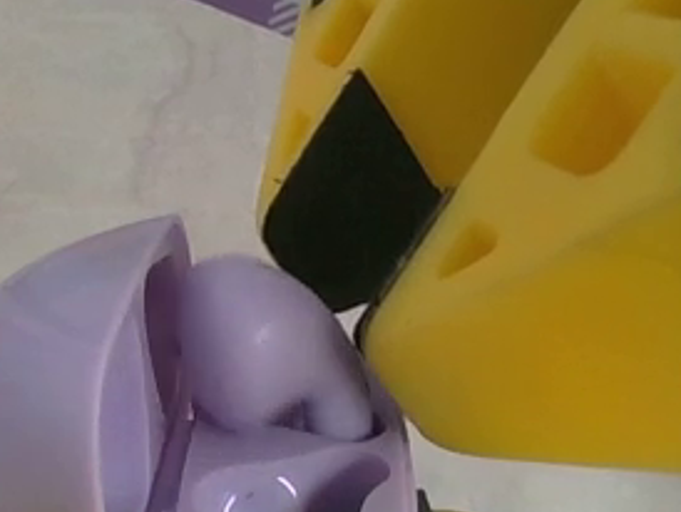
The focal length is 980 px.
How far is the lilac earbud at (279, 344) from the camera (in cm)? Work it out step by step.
True size ≈ 1.4 cm
Edge pixels: (273, 425), (286, 274)
Apparent size = √((286 − 273)² + (425 − 274)²) = 152 px
Distance = focal length × true size / apparent size = 980 × 1.4 / 152 = 9.0 cm
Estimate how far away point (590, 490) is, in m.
0.417
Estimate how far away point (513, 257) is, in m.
0.072
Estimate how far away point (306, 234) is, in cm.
10.9
